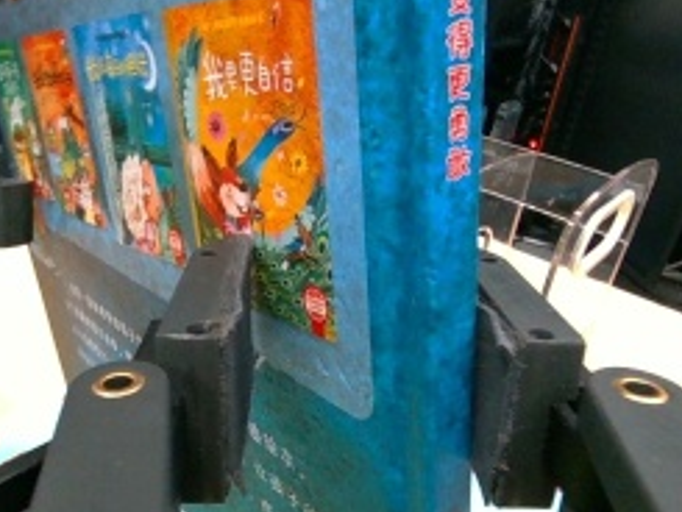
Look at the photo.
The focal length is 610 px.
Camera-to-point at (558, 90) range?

About 76.6 inches from the camera.

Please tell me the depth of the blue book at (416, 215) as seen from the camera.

I'd estimate 2.9 inches.

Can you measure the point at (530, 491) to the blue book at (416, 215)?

roughly 1.6 inches

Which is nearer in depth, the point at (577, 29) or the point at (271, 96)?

Going with the point at (271, 96).

